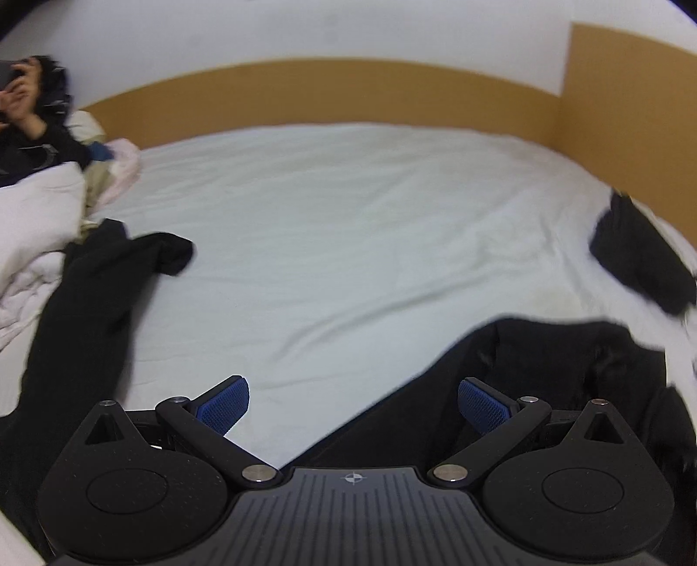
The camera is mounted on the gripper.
**Question:** Which is closer to the camera if you compare the spot at (394, 21) and the spot at (563, 99)? Format: JSON
**Answer:** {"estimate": "spot at (394, 21)"}

**Question:** Is the spot at (127, 435) less than 98 mm out from the lens? Format: JSON
**Answer:** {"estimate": true}

**Question:** Determine the distance from the spot at (394, 21) to the spot at (557, 233). Report lengths in millimeters. Format: JSON
**Answer:** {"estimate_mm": 812}

**Question:** From where this photo was taken, how far away is the spot at (557, 233)? Report lengths in millimeters. Format: JSON
**Answer:** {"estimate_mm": 532}

**Question:** Tell me if the spot at (240, 125) is farther away than the spot at (317, 432). Format: JSON
**Answer:** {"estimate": true}

**Question:** What's the depth of the spot at (384, 35) in this frame? Report lengths in millimeters. Format: JSON
**Answer:** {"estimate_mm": 768}

